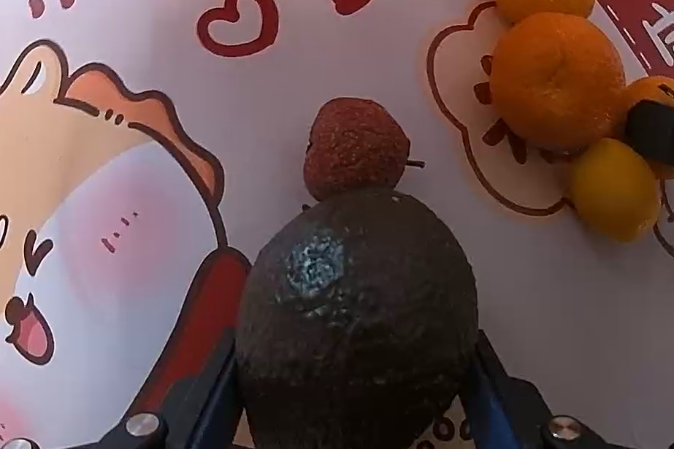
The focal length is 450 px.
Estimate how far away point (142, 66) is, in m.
0.138
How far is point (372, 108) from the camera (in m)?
0.119
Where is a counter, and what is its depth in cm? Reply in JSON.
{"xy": [276, 96], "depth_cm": 14.1}
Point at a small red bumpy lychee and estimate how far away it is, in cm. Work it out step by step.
Location: (353, 149)
Edge pixels: (305, 154), (405, 134)
Apparent size = sqrt((405 - 305)^2 + (154 - 134)^2) = 102 px
Actual size: about 2.7 cm
Depth = focal length * actual size / apparent size = 450 * 2.7 / 102 = 11.9 cm
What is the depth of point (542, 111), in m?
0.120
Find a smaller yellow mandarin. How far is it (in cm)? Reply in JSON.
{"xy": [616, 187], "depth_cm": 12.5}
